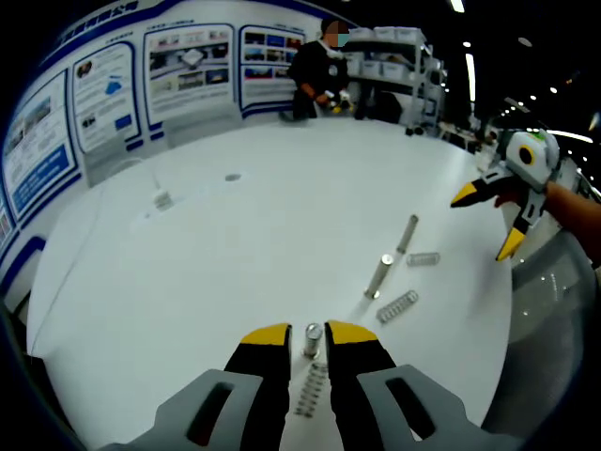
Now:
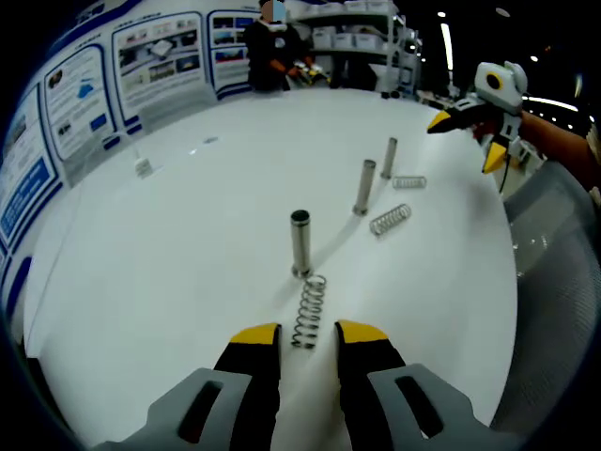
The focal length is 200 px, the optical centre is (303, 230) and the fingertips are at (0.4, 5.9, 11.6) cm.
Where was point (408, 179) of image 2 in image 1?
[422, 256]
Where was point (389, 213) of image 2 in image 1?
[397, 301]
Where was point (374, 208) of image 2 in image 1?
[385, 289]
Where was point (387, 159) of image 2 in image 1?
[405, 235]
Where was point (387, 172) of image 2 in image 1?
[403, 247]
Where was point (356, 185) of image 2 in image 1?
[372, 260]
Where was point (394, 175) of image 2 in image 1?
[410, 250]
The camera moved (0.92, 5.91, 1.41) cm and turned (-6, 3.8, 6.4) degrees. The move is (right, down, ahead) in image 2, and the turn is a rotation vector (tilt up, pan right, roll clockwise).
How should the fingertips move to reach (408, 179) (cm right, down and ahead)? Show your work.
In image 1: (422, 256)
Lens distortion: too large to triangulate
Depth by eye ≈ 23.2 cm
Right of the camera ≈ 13.8 cm
Down from the camera ≈ -6.6 cm
From the fingertips = (right, down, depth) - fingertips = (13.8, -6.6, 23.2) - (0.4, 5.9, 11.6) = (13.4, -12.5, 11.6) cm
If I closed now, would that point be between the fingertips? no
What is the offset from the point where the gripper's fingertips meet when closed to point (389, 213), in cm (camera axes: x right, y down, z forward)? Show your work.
In image 1: (397, 301)
Lens distortion: too large to triangulate
Depth by eye ≈ 18.6 cm
Right of the camera ≈ 8.5 cm
Down from the camera ≈ -1.6 cm
From the fingertips = (right, down, depth) - fingertips = (8.5, -1.6, 18.6) - (0.4, 5.9, 11.6) = (8.1, -7.5, 7.0) cm
If I closed now, would that point be between the fingertips? no
